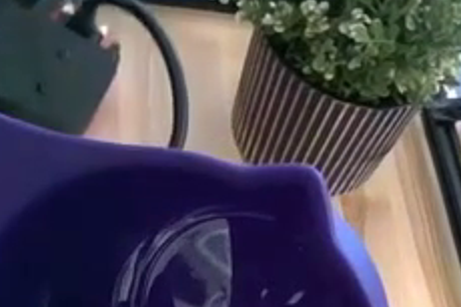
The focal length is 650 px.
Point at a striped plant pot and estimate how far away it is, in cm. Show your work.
Location: (299, 127)
Edges: (236, 89), (381, 158)
Apparent span = sqrt((381 - 236)^2 + (158 - 89)^2) = 161 px
Actual span: about 11.9 cm
Depth = focal length * actual span / apparent span = 650 * 11.9 / 161 = 48.0 cm
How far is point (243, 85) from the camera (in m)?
0.479
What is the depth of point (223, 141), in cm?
51.9
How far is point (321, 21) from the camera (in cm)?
36.6
